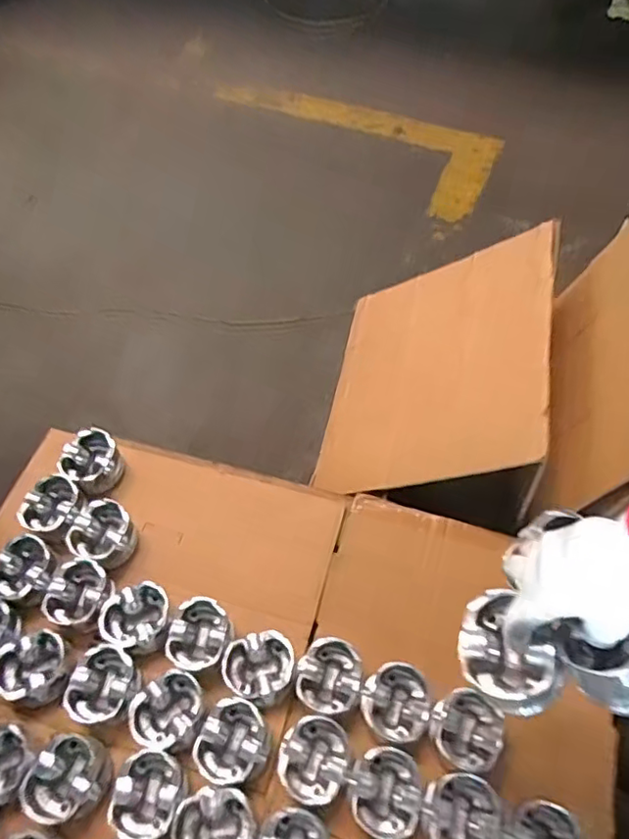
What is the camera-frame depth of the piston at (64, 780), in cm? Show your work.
Edge pixels: (21, 782), (110, 782)
Physical span parallel to the image plane ≈ 10.2 cm
Span in pixels = 110 - 21 = 89 px
Focal length ≈ 580 px
Depth = focal length * physical span / span in pixels = 580 * 10.2 / 89 = 66.5 cm
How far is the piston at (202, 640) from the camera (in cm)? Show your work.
Edge pixels: (197, 596), (197, 673)
Physical span parallel to the image plane ≈ 10.0 cm
Span in pixels = 673 - 596 = 77 px
Depth = focal length * physical span / span in pixels = 580 * 10.0 / 77 = 75.3 cm
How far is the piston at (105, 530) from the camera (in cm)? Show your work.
Edge pixels: (74, 518), (135, 549)
Physical span parallel to the image plane ≈ 9.7 cm
Span in pixels = sqrt((135 - 74)^2 + (549 - 518)^2) = 68 px
Depth = focal length * physical span / span in pixels = 580 * 9.7 / 68 = 82.7 cm
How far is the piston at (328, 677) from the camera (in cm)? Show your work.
Edge pixels: (331, 637), (331, 717)
Physical span parallel to the image plane ≈ 10.0 cm
Span in pixels = 717 - 637 = 80 px
Depth = focal length * physical span / span in pixels = 580 * 10.0 / 80 = 72.5 cm
